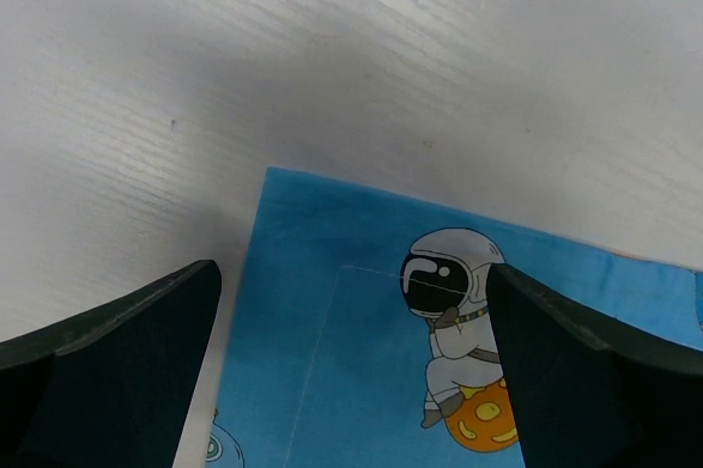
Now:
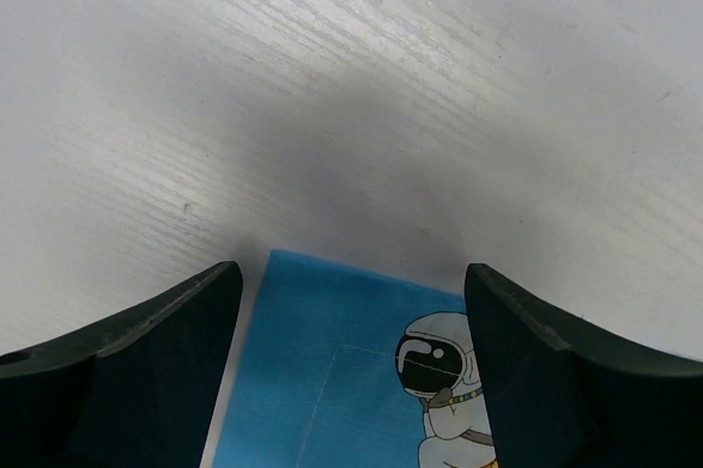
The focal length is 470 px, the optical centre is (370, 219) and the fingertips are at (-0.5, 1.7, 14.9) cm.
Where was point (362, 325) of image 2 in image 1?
[366, 244]
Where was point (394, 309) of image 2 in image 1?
[399, 226]
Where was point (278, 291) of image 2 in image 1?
[275, 211]
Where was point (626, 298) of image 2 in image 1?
[635, 209]
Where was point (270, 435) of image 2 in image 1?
[274, 362]
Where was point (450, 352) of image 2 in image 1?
[457, 270]
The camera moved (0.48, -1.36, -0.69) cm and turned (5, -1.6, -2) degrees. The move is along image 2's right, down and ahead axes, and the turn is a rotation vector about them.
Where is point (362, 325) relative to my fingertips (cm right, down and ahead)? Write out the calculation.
In image 1: (366, 244)
Lens distortion: small
With the camera's turn undone = (366, 244) rotated by (-5, 1.6, 2) degrees = (378, 286)
Disparity in y = 286 - 325 = -39 px
Pixels from centre = 286 - 219 = 67 px
Depth = (focal length * move down - pixels from centre * move ahead) / disparity = (470 * (-1.36) - 67 * (-0.69)) / (-39) = (-639.2 - (-46.23)) / (-39) = -592.97 / (-39) = 15.2 cm
Right of the camera = (x - centre x) * depth / focal length = (362 - 370) * 15.2 / 470 = -0.3 cm
Down from the camera = (y - centre y) * depth / focal length = (325 - 219) * 15.2 / 470 = 3.4 cm
Offset = (right, down, depth) - fingertips = (-0.3, 3.4, 15.2) - (-0.5, 1.7, 14.9) = (0.2, 1.7, 0.3) cm
If I closed now, would that point be between the fingertips? maybe
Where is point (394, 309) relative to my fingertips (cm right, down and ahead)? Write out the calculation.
In image 1: (399, 226)
Lens distortion: small
With the camera's turn undone = (399, 226) rotated by (-5, 1.6, 2) degrees = (411, 268)
Disparity in y = 268 - 309 = -41 px
Pixels from centre = 268 - 219 = 49 px
Depth = (focal length * move down - pixels from centre * move ahead) / disparity = (470 * (-1.36) - 49 * (-0.69)) / (-41) = (-639.2 - (-33.81)) / (-41) = -605.39 / (-41) = 14.8 cm
Right of the camera = (x - centre x) * depth / focal length = (394 - 370) * 14.8 / 470 = 0.8 cm
Down from the camera = (y - centre y) * depth / focal length = (309 - 219) * 14.8 / 470 = 2.8 cm
Offset = (right, down, depth) - fingertips = (0.8, 2.8, 14.8) - (-0.5, 1.7, 14.9) = (1.3, 1.1, -0.1) cm
If I closed now, would that point be between the fingertips? yes
